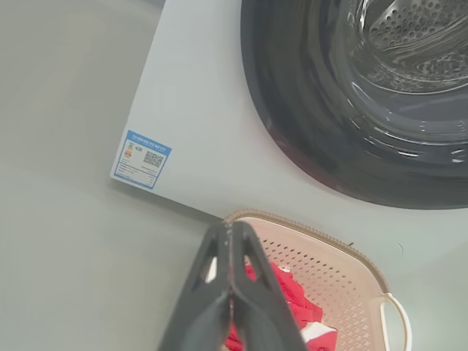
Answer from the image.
Does the blue-bordered label @ <144, 153> fit in 0.03 meters of space side to side?
[A] No
[B] Yes
[A] No
Any idea how far the blue-bordered label @ <144, 153> is from the laundry basket @ <339, 277>?
[A] 0.39 meters
[B] 1.86 meters
[C] 0.85 meters
[A] 0.39 meters
Guess how far the laundry basket @ <339, 277> is from the lens.
[A] 0.64 meters
[B] 0.23 meters
[C] 0.38 meters
[A] 0.64 meters
